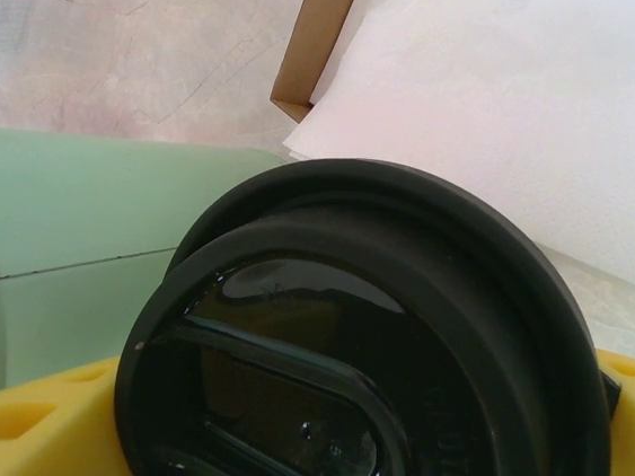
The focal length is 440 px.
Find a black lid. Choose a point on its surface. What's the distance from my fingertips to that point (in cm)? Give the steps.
Where the fingertips would meet: pixel (358, 374), depth ≈ 9.3 cm
Black lid: pixel (368, 329), depth ≈ 6.7 cm
Ahead = object depth - fingertip depth = 6.7 - 9.3 = -2.6 cm
Right of the fingertips ≈ 0.1 cm
Down from the fingertips ≈ -1.7 cm
Total distance = √(ahead² + right² + down²) = √((-2.6)² + 0.1² + (-1.7)²) = 3.1 cm
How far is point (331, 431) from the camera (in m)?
0.071
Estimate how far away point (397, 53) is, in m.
0.138
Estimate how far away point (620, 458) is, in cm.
7.0
